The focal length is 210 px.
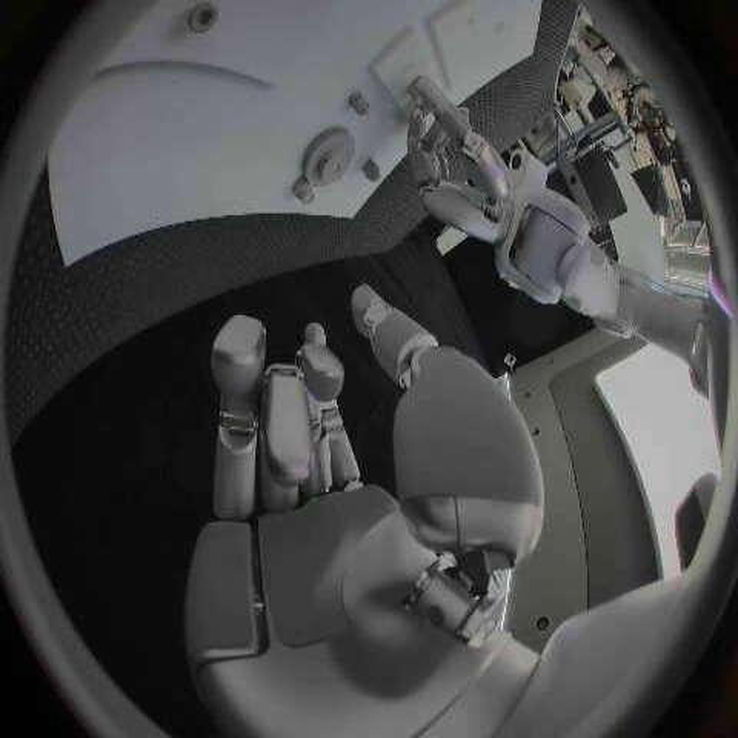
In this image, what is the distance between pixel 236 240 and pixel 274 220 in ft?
0.172

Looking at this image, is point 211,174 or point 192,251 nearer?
point 211,174

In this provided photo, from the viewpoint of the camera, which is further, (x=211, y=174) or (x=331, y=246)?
(x=331, y=246)

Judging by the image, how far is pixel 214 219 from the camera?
149mm

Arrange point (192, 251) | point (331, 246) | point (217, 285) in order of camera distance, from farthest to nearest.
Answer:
point (331, 246) > point (217, 285) > point (192, 251)

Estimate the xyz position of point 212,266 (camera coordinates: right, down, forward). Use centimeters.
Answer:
(-18.2, -9.8, 20.0)

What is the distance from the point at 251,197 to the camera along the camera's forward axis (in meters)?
0.160

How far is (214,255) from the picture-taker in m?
0.189

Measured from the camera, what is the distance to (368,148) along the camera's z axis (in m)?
0.202

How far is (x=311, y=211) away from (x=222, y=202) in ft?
0.456

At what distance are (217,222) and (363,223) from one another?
12.68 inches

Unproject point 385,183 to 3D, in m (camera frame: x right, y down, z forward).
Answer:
(0.038, -0.258, 0.308)

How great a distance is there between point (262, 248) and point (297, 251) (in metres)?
0.091

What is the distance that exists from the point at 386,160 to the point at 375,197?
0.304 ft

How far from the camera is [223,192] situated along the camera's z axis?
13.2 cm

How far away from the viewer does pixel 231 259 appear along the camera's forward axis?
217 millimetres

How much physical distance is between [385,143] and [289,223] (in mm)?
155

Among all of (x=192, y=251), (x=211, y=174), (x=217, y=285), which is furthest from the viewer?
(x=217, y=285)

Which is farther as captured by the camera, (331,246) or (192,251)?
(331,246)

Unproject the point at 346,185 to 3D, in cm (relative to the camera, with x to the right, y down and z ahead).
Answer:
(-2.3, -20.6, 24.9)

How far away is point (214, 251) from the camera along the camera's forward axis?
183 mm

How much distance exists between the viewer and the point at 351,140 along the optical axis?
163mm

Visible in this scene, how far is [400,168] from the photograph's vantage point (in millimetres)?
287
